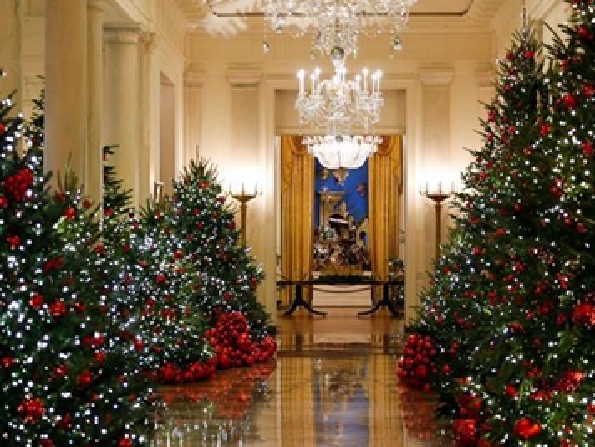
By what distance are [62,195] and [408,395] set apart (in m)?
6.50

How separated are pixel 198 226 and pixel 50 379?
980 cm

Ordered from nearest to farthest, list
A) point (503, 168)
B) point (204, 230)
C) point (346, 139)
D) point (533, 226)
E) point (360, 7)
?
point (533, 226) < point (503, 168) < point (360, 7) < point (204, 230) < point (346, 139)

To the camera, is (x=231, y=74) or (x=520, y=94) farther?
(x=231, y=74)

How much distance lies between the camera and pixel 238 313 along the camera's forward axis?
16147mm

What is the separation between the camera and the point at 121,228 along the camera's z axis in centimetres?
1306

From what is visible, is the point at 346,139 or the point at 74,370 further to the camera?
the point at 346,139

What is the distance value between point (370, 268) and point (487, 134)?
15886 millimetres

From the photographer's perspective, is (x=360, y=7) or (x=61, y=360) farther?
(x=360, y=7)

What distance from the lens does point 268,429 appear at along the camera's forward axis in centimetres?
1066

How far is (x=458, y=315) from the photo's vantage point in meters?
11.4

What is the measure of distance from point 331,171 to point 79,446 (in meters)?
21.7

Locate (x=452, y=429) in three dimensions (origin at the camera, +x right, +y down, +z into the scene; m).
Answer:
(1.27, 1.68, 10.52)

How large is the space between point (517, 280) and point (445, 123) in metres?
12.7

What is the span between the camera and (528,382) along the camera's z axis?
819cm

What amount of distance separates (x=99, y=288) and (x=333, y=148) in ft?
41.2

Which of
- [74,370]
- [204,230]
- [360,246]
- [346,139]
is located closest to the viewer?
[74,370]

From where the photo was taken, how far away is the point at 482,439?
9031 mm

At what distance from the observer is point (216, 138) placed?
2094 cm

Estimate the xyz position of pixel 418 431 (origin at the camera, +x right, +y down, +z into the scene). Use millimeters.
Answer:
(989, 1690, 10496)

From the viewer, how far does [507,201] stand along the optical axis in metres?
8.06

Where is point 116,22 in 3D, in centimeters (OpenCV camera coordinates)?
(-218, -241, 1542)

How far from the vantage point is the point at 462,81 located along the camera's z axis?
20910mm
